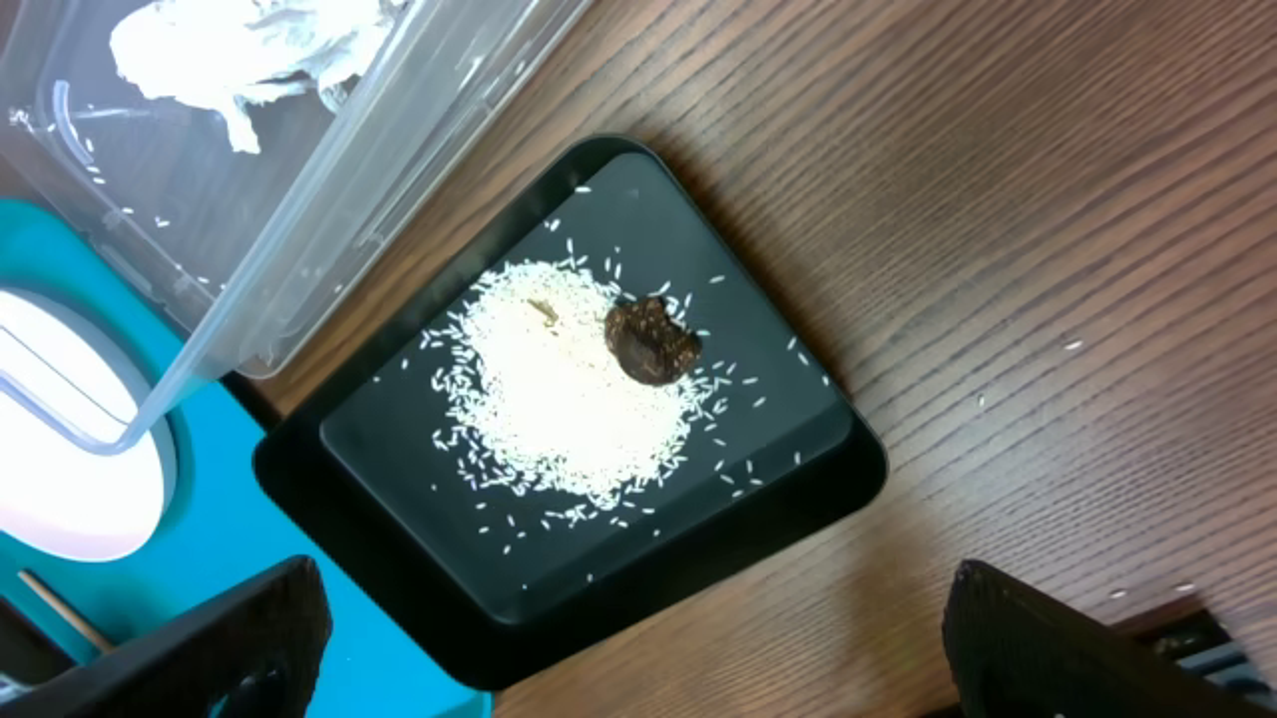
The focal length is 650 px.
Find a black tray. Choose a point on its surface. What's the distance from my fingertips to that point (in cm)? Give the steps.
Where the fingertips would meet: at (631, 594), depth ~ 9.5 cm
Black tray: at (801, 489), depth ~ 30.6 cm
Forward = object depth - fingertip depth = 30.6 - 9.5 = 21.1 cm
Right of the fingertips ~ 8.0 cm
Down from the fingertips ~ 2.8 cm
Straight-line distance = sqrt(forward**2 + right**2 + down**2) = sqrt(21.1**2 + 8.0**2 + 2.8**2) = 22.7 cm
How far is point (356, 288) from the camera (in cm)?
32.6
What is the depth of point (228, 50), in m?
0.23
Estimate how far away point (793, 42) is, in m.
0.25
